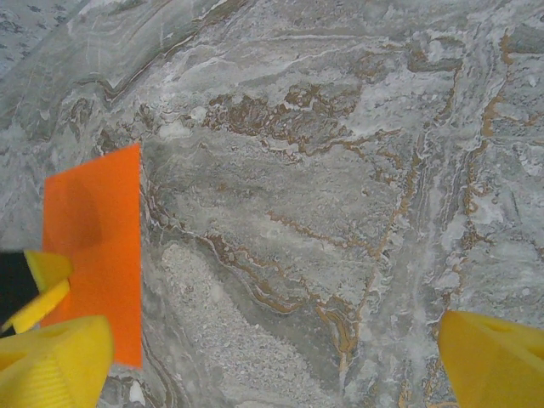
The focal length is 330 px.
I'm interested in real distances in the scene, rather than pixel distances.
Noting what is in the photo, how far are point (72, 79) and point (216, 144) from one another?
0.261 metres

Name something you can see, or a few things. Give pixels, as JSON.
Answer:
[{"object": "sheet", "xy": [94, 246]}]

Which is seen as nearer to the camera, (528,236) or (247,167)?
(528,236)

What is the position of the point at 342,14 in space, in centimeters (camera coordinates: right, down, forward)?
(4.1, -11.2, 19.5)

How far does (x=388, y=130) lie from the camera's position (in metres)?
0.174

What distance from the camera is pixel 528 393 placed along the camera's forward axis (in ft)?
0.209

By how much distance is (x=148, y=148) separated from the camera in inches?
11.49

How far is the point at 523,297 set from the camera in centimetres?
13.7

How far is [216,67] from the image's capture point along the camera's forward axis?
25.1cm

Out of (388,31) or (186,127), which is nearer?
(388,31)

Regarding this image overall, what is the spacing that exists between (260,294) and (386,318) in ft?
0.259

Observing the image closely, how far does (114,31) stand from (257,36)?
0.656 feet

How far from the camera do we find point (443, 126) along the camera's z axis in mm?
159

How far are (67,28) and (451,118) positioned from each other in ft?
1.491

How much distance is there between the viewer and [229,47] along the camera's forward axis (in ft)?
0.803

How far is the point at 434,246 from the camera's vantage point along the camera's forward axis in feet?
0.515

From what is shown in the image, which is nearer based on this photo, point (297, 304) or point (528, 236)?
point (528, 236)

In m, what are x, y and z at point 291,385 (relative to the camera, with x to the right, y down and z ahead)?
(0.011, 0.107, 0.194)
